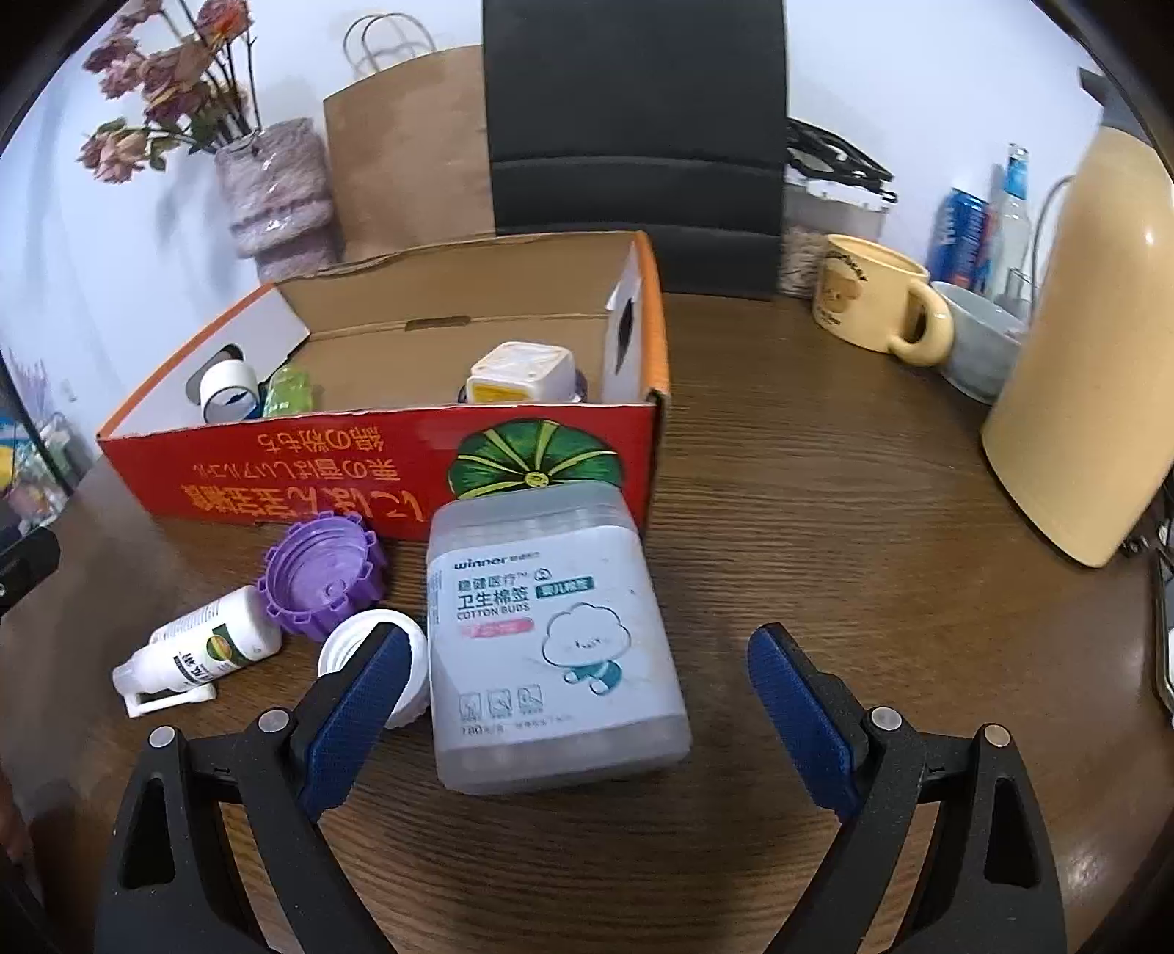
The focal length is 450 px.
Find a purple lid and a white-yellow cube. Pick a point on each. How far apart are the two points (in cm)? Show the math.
Purple lid: pixel (322, 579), depth ≈ 15.6 cm
White-yellow cube: pixel (521, 374), depth ≈ 19.9 cm
Gap in the image plane ≈ 11.6 cm
Depth gap = 19.9 - 15.6 = 4.3 cm
Distance = √(gap in the image plane² + depth gap²) = √(11.6² + 4.3²) = 12.4 cm
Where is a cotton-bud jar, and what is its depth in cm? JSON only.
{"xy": [551, 646], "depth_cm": 10.3}
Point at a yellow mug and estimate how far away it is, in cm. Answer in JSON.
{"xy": [872, 301], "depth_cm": 26.9}
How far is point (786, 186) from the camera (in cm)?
28.6
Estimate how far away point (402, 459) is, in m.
0.142
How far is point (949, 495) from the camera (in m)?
0.185
